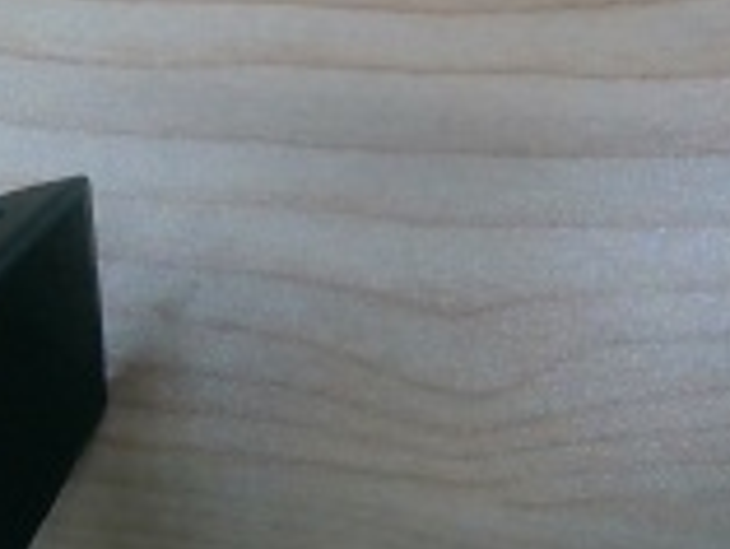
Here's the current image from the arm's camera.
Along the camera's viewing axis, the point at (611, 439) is 12.0 centimeters out.
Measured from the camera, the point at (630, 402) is 12.1 centimeters away.
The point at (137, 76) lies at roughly 13.6 centimeters from the camera.
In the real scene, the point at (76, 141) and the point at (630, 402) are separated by 7.8 centimeters, point to point.
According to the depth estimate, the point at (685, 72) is 13.5 centimeters from the camera.
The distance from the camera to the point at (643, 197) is 13.0 centimeters.
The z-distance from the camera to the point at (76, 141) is 13.3 centimeters.
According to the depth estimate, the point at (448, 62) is 13.6 centimeters from the camera.
